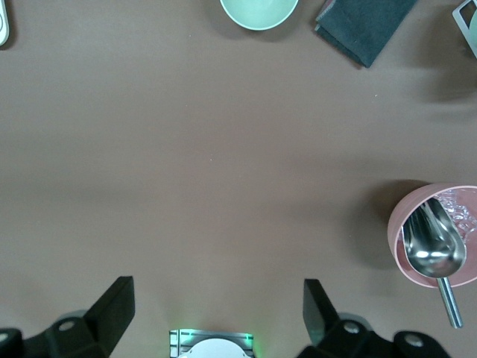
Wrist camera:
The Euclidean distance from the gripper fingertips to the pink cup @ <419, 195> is 45.0 centimeters.
